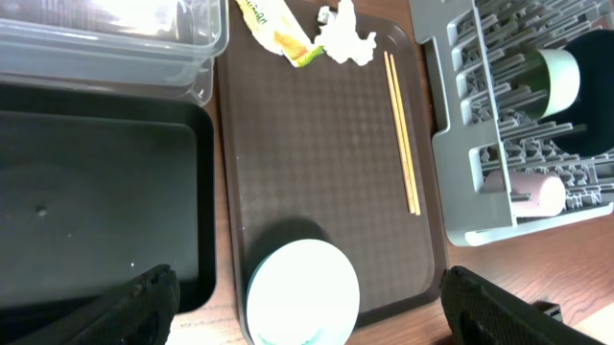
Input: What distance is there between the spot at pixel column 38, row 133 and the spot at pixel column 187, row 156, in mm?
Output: 120 mm
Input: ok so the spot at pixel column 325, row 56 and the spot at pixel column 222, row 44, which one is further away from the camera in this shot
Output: the spot at pixel column 325, row 56
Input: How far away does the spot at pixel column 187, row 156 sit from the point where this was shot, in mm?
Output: 312 mm
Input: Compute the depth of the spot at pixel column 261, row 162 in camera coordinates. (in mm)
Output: 348 mm
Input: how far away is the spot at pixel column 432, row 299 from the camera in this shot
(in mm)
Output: 427 mm
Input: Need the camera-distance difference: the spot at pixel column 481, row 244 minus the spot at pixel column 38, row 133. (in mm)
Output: 231 mm
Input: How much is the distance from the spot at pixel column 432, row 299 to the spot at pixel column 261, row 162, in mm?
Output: 301 mm
